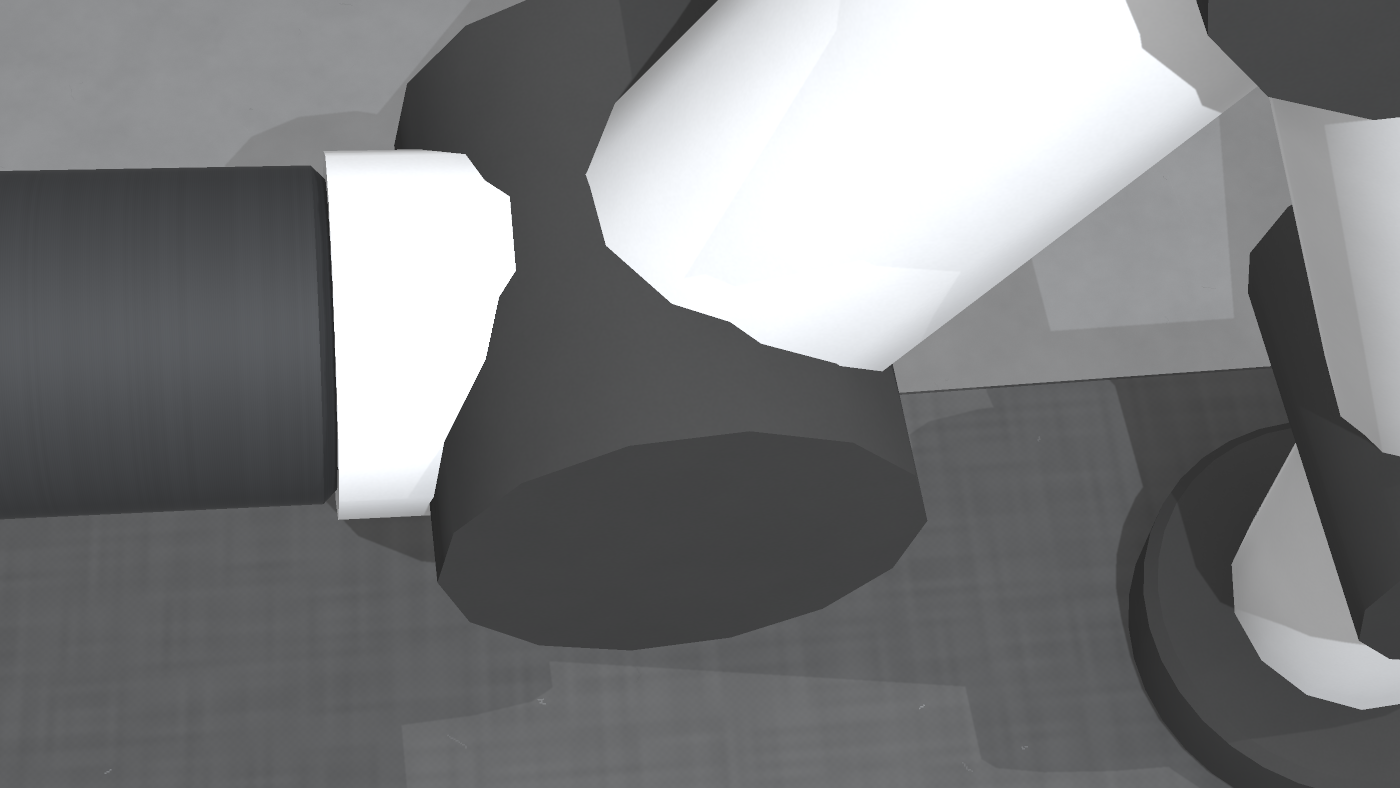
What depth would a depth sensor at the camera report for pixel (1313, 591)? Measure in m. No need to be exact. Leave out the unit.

0.65

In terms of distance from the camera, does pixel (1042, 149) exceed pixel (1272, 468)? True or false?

False.

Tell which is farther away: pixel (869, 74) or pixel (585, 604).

pixel (585, 604)

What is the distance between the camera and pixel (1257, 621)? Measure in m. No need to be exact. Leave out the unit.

0.70

